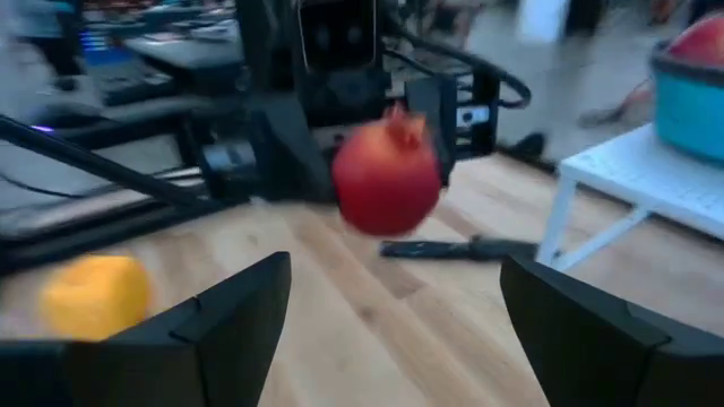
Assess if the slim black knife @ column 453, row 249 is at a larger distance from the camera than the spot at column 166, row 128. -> No
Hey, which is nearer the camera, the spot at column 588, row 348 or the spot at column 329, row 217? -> Of the spot at column 588, row 348 and the spot at column 329, row 217, nearest the camera position is the spot at column 588, row 348.
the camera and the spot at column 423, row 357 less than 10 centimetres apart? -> No
